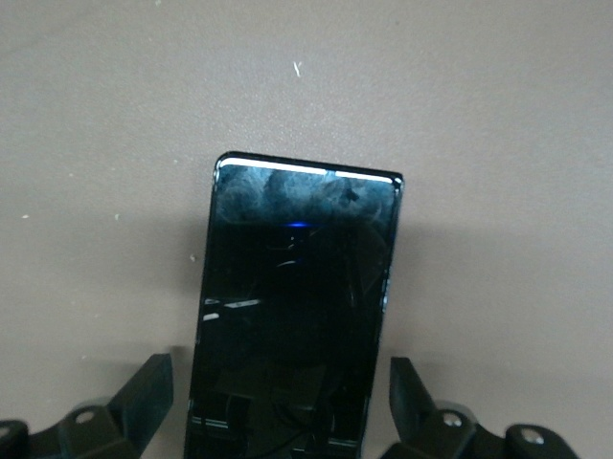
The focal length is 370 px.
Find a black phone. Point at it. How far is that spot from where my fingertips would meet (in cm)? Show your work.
Where the fingertips would meet: at (284, 365), depth ≈ 16.4 cm
Black phone: at (298, 306), depth ≈ 14.2 cm
Forward = object depth - fingertip depth = 14.2 - 16.4 = -2.2 cm
Right of the fingertips ≈ 0.7 cm
Down from the fingertips ≈ -3.1 cm
Straight-line distance = sqrt(forward^2 + right^2 + down^2) = sqrt((-2.2)^2 + 0.7^2 + (-3.1)^2) = 3.9 cm
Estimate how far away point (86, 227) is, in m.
0.146
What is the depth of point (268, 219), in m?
0.139
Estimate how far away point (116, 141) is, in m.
0.143
